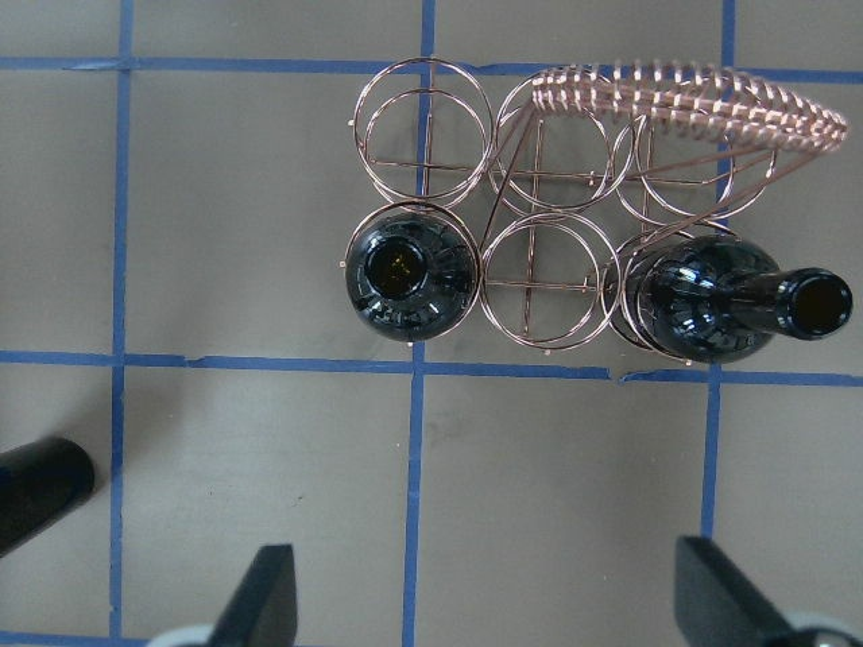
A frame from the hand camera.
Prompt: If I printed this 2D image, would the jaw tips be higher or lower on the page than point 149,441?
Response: lower

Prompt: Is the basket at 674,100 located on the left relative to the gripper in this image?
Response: no

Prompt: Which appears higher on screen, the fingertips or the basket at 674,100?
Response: the basket at 674,100

